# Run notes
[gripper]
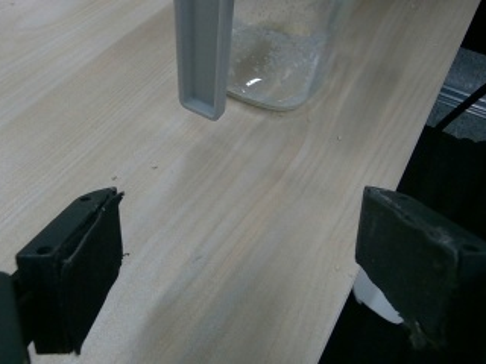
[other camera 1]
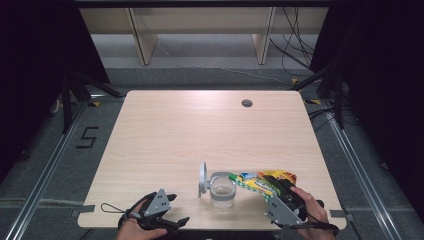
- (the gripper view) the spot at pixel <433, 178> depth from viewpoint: 28.6 cm
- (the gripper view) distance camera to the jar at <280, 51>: 20.3 cm
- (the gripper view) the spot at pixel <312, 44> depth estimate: 20.8 cm
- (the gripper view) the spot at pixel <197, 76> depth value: 13.7 cm
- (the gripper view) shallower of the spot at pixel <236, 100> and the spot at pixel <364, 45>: the spot at pixel <236, 100>
